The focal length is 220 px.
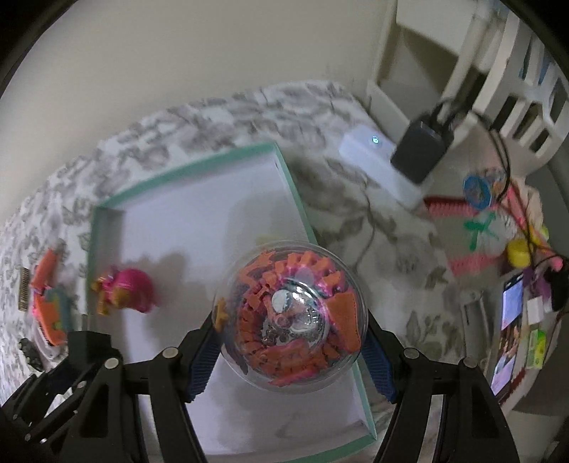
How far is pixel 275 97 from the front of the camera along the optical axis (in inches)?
11.33

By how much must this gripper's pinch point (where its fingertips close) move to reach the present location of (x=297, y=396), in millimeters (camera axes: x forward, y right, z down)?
(19, 6, 79)

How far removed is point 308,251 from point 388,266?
0.437ft

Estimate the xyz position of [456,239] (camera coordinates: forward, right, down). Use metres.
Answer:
(0.218, 0.214, -0.015)

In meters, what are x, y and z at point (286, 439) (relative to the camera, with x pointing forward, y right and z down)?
(0.132, -0.002, 0.157)

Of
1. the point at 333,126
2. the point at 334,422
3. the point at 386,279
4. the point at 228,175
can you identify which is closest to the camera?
the point at 334,422

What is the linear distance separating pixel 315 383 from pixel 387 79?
1.746ft

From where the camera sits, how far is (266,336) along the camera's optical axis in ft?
0.285

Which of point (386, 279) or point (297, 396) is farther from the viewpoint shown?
point (386, 279)

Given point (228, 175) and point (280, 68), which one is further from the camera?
point (280, 68)

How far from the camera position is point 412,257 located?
194 millimetres

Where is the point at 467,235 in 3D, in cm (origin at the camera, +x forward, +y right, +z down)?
(22.1, 23.9, -2.1)

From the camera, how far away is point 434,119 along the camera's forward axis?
140mm

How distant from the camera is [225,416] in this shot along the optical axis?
0.455ft

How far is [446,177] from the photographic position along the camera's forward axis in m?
0.239

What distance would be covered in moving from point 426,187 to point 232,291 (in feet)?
0.715

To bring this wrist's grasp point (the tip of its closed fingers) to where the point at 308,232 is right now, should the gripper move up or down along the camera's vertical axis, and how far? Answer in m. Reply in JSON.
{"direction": "up", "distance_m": 0.052}

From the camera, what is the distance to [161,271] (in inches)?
7.19

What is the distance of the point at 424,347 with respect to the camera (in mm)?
162

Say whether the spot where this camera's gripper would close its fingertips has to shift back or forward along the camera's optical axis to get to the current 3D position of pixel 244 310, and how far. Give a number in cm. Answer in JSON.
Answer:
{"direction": "back", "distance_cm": 3.9}

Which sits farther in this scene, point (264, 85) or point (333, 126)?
point (264, 85)

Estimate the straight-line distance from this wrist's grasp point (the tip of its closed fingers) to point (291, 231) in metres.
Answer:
0.088

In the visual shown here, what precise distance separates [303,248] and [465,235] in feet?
0.861

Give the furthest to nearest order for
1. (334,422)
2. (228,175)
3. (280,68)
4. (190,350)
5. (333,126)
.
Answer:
(280,68) → (333,126) → (228,175) → (334,422) → (190,350)

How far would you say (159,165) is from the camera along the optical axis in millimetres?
233

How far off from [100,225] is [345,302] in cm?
26.9

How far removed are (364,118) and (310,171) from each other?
156 mm
